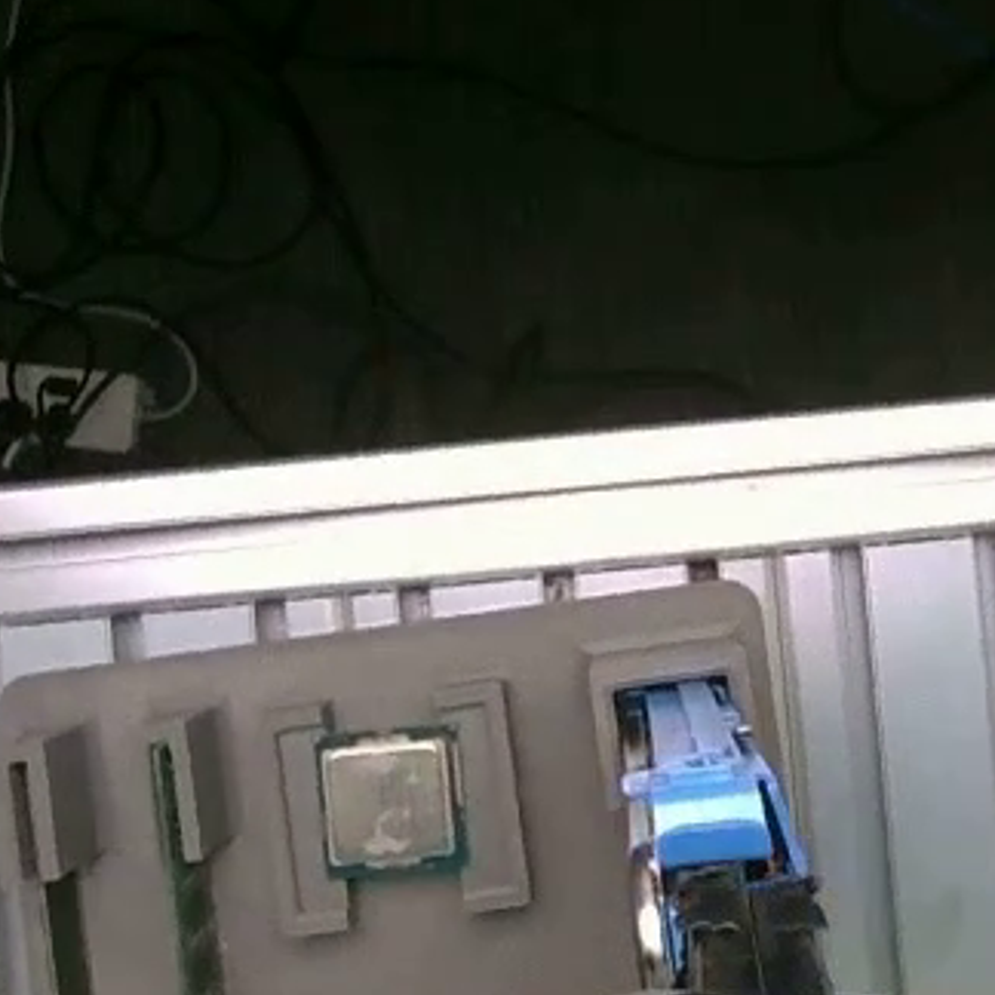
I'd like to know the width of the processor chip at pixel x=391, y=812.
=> 35 mm
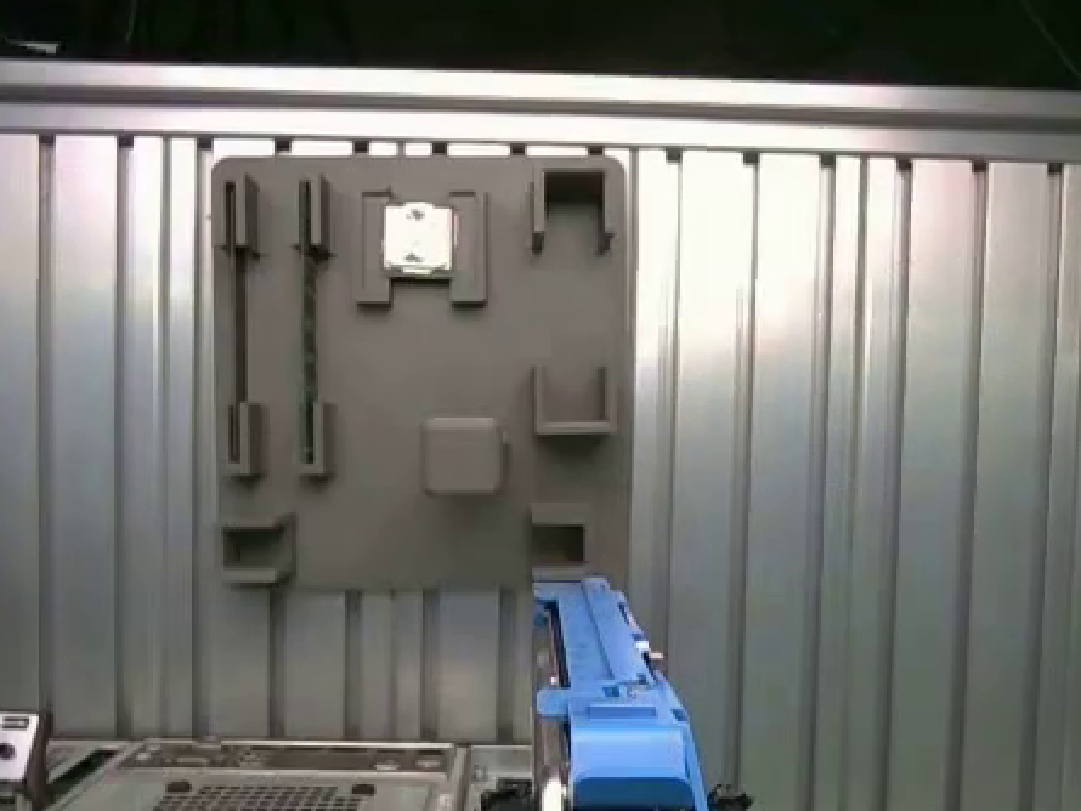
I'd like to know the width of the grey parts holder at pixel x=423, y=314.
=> 204 mm
